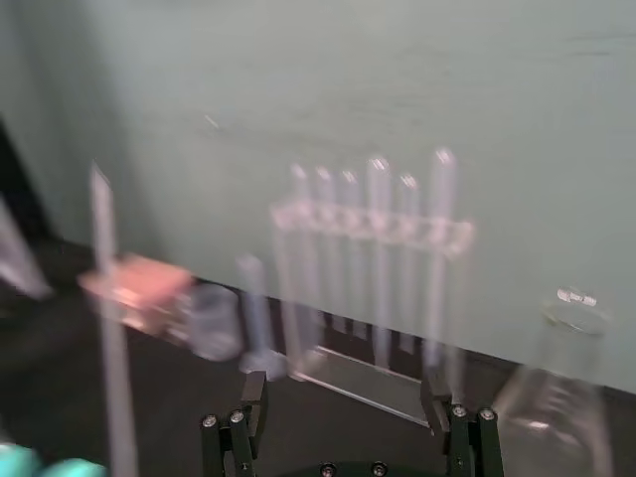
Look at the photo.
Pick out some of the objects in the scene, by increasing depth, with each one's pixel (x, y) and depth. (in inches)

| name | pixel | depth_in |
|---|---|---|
| glass erlenmeyer flask | [552, 420] | 11.4 |
| clear test tube rack | [294, 219] | 13.2 |
| clear graduated cylinder | [261, 356] | 16.7 |
| clear plastic beaker | [210, 313] | 18.4 |
| pink box | [148, 289] | 19.6 |

